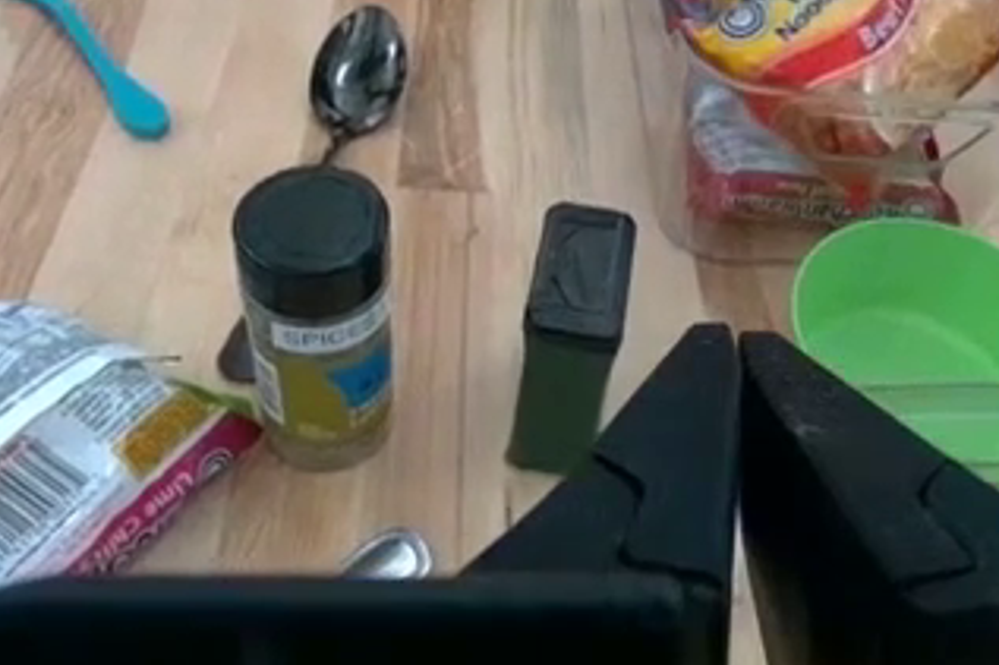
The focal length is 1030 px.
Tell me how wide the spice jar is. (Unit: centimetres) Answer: 4.1 cm
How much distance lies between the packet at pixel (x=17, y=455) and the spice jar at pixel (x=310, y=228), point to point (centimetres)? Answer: 10.9 cm
